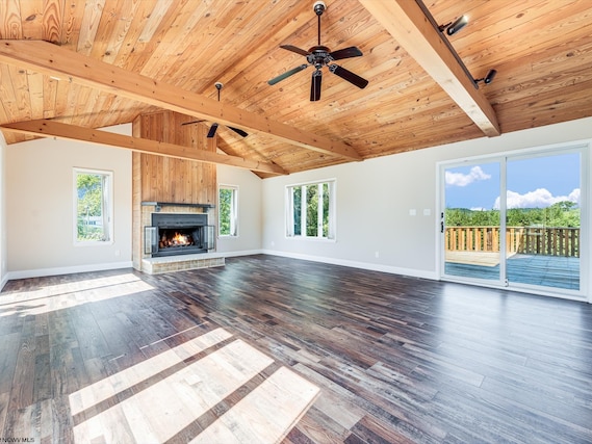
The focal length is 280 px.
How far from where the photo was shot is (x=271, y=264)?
7.01 meters

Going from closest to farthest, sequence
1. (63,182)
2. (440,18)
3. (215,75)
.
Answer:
(440,18)
(215,75)
(63,182)

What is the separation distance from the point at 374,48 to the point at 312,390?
3.85 m

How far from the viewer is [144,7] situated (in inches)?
100

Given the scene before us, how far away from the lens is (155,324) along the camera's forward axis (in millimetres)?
3046

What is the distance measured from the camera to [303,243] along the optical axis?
793 centimetres

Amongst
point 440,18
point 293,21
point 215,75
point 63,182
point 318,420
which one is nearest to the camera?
point 318,420

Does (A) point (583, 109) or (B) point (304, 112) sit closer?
(A) point (583, 109)

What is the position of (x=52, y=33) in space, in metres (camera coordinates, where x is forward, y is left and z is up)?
(2.50, 2.12, 1.64)

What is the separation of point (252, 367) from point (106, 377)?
1.02m

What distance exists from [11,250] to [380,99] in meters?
7.02

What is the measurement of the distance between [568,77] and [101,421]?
5408 mm

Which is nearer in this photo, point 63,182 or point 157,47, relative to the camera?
point 157,47

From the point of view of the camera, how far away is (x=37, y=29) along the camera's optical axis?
238 centimetres

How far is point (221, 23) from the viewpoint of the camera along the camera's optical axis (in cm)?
323

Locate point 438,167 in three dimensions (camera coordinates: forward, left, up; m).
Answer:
(5.20, -2.64, 1.00)

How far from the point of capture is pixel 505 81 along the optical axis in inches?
140

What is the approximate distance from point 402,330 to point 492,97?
11.1 ft

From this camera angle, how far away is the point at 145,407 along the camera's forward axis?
171 centimetres

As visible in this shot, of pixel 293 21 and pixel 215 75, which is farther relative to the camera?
pixel 215 75

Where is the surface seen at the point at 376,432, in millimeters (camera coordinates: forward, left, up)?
(1497, -426, -1115)

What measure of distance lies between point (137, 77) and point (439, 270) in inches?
213

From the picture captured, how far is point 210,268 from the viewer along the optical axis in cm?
642
